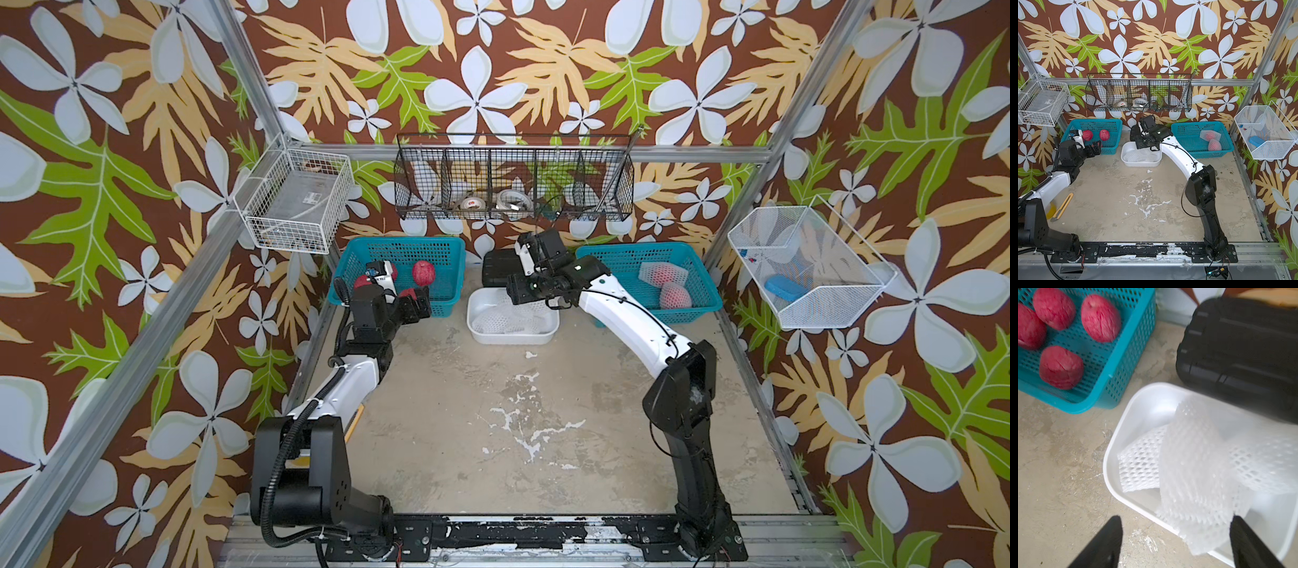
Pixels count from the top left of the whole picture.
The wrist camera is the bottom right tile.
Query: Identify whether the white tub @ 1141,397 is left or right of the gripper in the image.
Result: To bring the tool in line with the white tub @ 1141,397, nudge it left.
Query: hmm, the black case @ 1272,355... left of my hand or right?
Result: To bring the tool in line with the black case @ 1272,355, nudge it right.
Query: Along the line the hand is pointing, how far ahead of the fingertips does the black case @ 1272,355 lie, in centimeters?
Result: In the pointing direction, the distance still to close between the jaws and the black case @ 1272,355 is 19.6 cm.
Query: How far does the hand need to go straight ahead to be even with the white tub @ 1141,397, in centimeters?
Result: Along the gripper's pointing direction, the white tub @ 1141,397 lies ahead of the fingertips by 19.5 cm.
